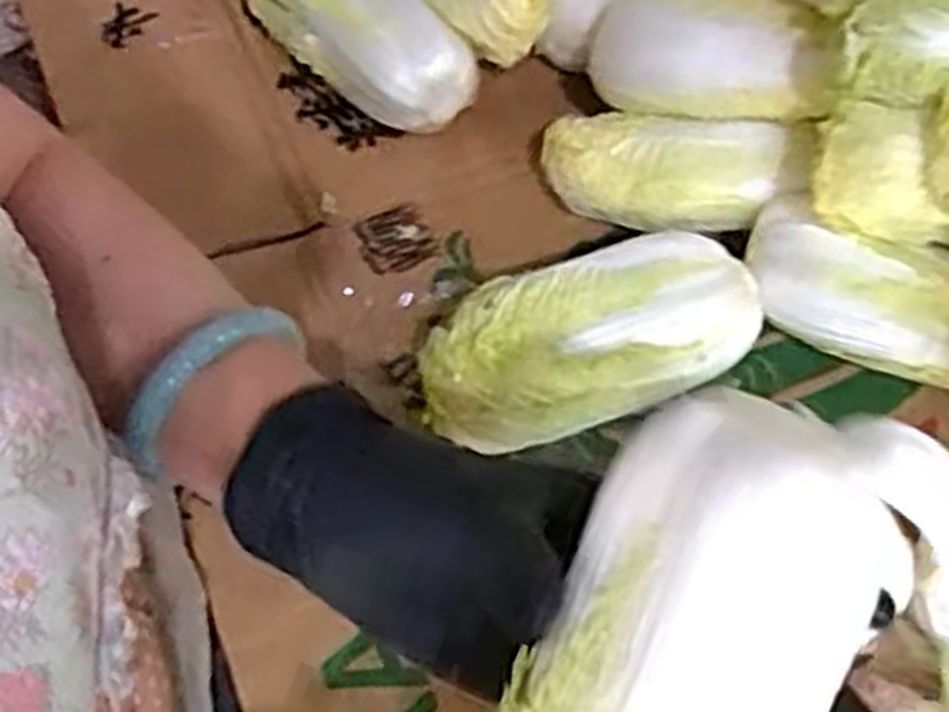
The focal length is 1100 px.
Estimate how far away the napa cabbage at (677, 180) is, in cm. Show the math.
Edges: (538, 165), (807, 183)
Actual size ≈ 13.9 cm
Size in the image = sqrt((807 - 538)^2 + (183 - 165)^2) = 270 px
Depth = focal length * actual size / size in the image = 1100 * 13.9 / 270 = 56.6 cm
